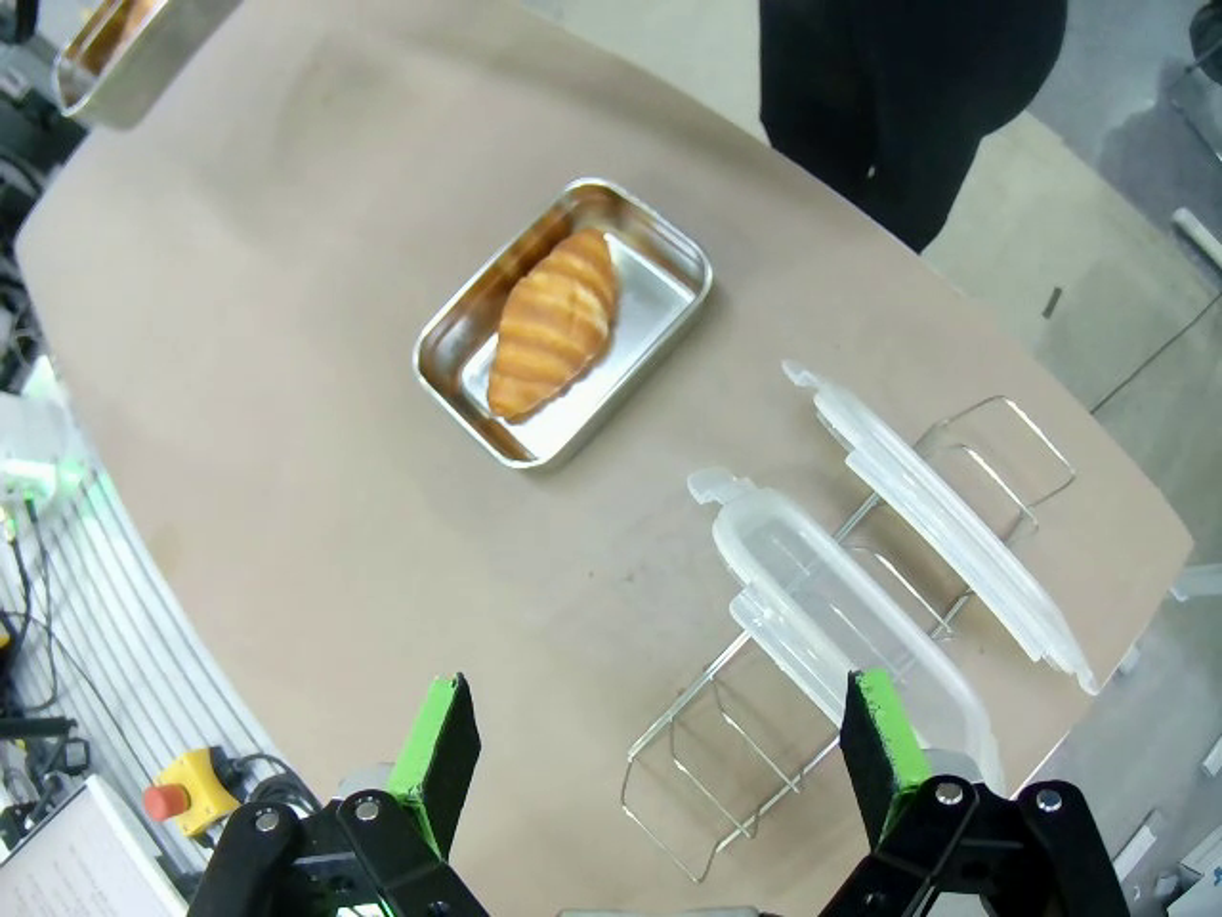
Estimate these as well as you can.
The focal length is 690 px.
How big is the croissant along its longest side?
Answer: 115 mm
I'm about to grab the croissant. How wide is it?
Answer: 72 mm
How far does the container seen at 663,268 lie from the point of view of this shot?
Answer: 472 mm
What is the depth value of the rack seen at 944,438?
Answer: 425 mm
